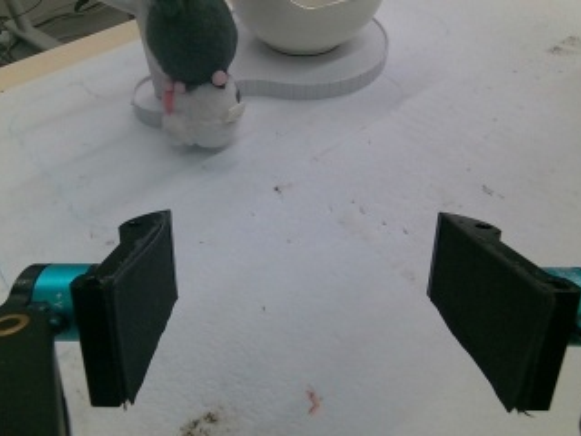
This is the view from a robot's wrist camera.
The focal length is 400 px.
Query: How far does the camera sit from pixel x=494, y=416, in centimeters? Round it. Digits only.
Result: 19
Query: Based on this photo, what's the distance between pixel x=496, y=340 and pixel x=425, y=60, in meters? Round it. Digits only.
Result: 0.35
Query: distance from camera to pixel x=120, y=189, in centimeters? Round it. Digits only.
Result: 27
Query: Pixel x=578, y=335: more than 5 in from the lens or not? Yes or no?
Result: no
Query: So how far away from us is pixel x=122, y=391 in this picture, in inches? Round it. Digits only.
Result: 3
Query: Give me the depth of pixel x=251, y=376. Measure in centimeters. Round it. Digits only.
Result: 19
